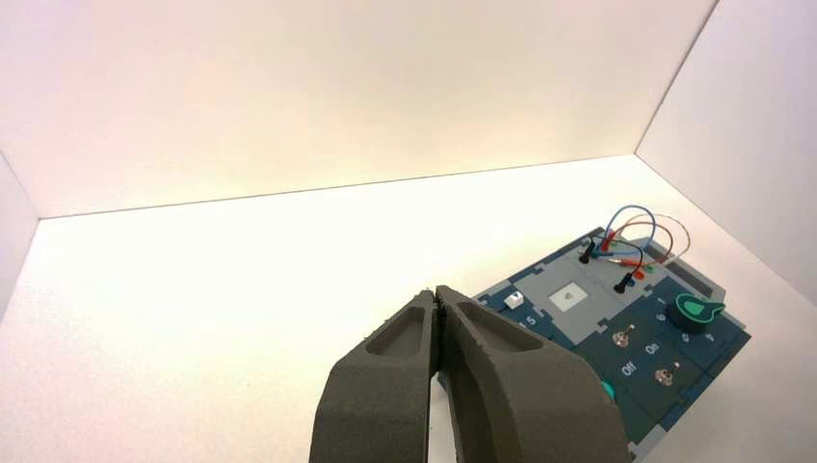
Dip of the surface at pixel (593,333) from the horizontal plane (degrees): 1
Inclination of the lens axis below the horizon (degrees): 43
